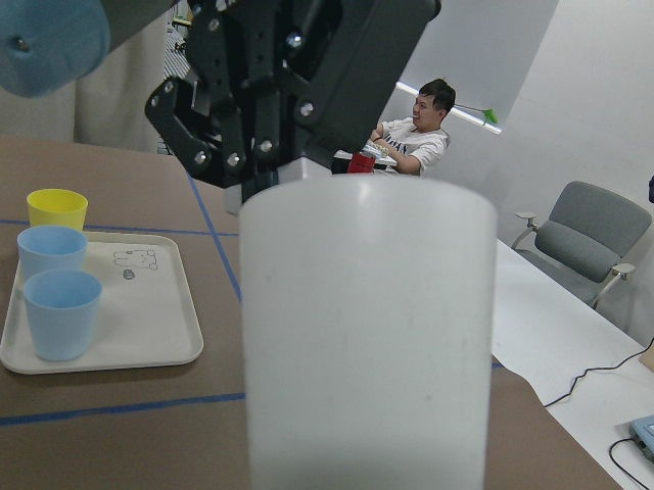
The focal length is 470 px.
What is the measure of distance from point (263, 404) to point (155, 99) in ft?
0.52

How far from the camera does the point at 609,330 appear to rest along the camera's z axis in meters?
1.27

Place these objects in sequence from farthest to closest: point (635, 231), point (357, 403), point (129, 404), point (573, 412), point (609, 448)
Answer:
point (635, 231) → point (573, 412) → point (609, 448) → point (129, 404) → point (357, 403)

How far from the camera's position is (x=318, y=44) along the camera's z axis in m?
0.17

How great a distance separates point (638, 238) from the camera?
7.565 feet

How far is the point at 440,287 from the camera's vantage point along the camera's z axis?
0.374ft

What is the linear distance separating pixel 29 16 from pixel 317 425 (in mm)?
173

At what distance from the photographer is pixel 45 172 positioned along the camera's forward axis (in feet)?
3.07

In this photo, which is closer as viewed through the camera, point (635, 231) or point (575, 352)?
point (575, 352)

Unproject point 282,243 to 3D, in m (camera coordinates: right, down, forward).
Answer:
(-0.011, 0.000, 0.117)

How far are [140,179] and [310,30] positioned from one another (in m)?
0.95

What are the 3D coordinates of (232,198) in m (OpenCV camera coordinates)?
(-0.036, -0.017, 0.178)

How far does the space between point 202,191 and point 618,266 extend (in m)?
2.08

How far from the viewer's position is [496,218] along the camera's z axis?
0.428ft

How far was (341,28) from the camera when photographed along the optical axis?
15.5cm

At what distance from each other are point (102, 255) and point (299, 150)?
67.5 centimetres

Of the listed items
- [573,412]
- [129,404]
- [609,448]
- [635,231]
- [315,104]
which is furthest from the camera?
[635,231]

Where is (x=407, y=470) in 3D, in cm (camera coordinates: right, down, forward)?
(1.9, 5.4, 11.2)

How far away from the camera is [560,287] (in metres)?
1.44

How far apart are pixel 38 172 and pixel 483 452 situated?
1026 mm

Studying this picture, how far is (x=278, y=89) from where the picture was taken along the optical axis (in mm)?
164

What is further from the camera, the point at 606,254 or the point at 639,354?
the point at 606,254

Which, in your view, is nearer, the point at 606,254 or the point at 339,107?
the point at 339,107
